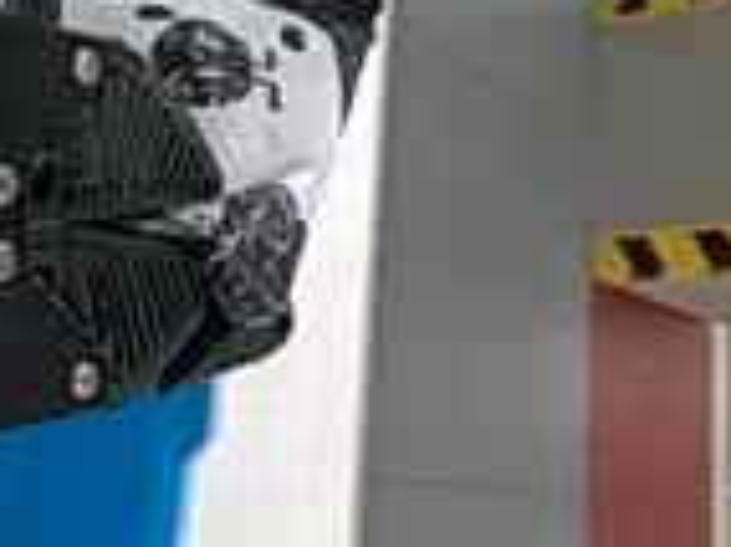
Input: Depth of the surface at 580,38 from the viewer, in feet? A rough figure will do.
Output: 9
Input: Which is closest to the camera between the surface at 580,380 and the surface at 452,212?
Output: surface at 452,212
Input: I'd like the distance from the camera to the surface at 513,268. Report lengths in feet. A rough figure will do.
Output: 7
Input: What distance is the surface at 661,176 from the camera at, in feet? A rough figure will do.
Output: 8
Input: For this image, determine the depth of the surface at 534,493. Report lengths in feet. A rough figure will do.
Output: 7
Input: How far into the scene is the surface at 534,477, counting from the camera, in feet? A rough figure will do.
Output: 7
